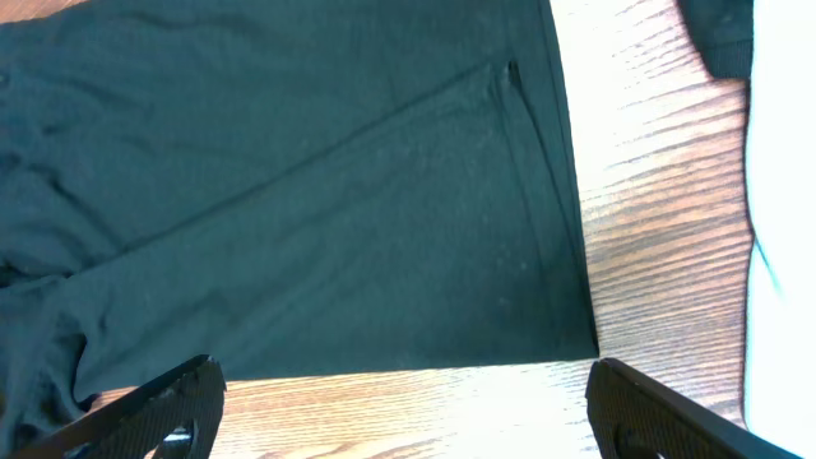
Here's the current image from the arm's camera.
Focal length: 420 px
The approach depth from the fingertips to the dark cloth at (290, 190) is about 20.5 centimeters.
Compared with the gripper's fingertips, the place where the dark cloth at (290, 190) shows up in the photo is higher.
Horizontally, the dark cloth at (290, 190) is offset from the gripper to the left.
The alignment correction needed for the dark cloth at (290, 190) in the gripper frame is 8.2 centimeters left and 2.6 centimeters down.
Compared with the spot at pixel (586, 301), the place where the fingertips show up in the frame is lower.
